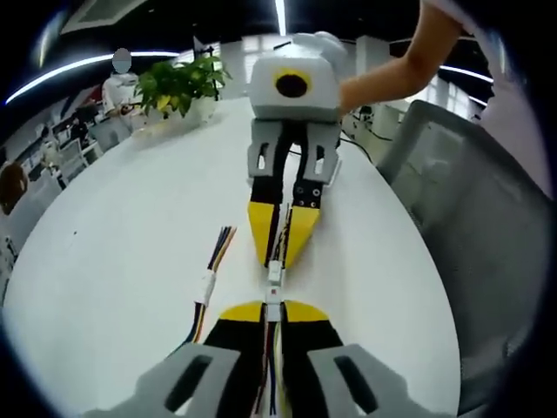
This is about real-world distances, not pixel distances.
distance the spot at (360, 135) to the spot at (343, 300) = 390.3 cm
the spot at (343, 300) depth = 13.5 cm
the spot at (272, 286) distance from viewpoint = 12.8 cm
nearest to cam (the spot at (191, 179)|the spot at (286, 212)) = the spot at (286, 212)
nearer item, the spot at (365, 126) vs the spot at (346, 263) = the spot at (346, 263)
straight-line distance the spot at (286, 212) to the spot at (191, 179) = 18.7 cm
